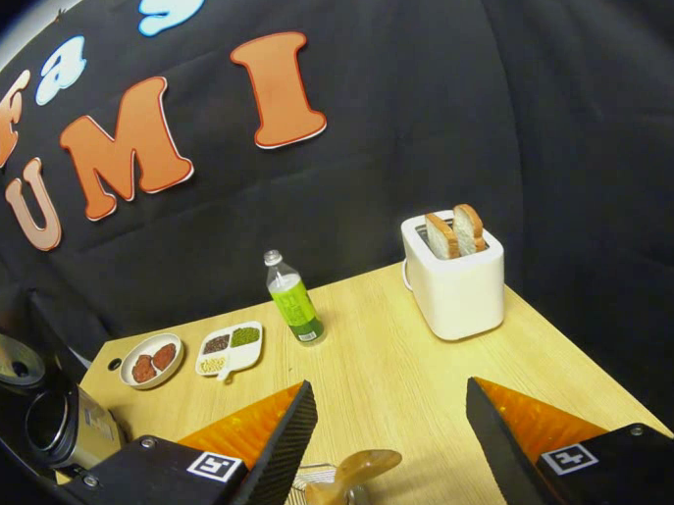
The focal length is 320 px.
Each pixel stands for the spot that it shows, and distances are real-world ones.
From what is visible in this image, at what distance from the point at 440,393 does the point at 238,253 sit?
601 millimetres

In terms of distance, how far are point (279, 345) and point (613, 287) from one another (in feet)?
2.573

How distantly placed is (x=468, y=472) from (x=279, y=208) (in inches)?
27.44

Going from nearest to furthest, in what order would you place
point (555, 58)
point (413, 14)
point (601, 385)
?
point (601, 385) → point (555, 58) → point (413, 14)

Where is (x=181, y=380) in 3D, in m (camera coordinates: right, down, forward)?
(-0.344, 0.308, 0.564)

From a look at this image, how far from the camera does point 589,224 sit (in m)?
0.561

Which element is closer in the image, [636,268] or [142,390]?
[636,268]

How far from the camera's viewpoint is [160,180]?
2.169 ft

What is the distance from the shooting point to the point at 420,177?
0.748 m

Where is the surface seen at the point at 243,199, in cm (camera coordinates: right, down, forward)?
(-22.6, -14.1, 71.9)

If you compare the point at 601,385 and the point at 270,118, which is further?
the point at 270,118

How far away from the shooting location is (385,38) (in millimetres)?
575

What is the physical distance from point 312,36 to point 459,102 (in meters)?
0.410

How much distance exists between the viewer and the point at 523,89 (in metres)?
0.592

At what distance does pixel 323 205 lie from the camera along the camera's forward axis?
2.473ft

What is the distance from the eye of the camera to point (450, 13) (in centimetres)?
53.6

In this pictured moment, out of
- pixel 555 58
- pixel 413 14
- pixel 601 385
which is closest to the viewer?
pixel 601 385

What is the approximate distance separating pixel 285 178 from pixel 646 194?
806 millimetres

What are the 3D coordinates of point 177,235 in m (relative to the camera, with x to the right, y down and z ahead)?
(-0.413, -0.045, 0.729)

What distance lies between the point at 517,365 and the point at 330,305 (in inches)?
16.47

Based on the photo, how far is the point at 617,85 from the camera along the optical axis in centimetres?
33.9

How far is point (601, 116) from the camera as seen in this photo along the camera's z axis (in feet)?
1.366

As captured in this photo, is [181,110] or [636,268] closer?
[636,268]
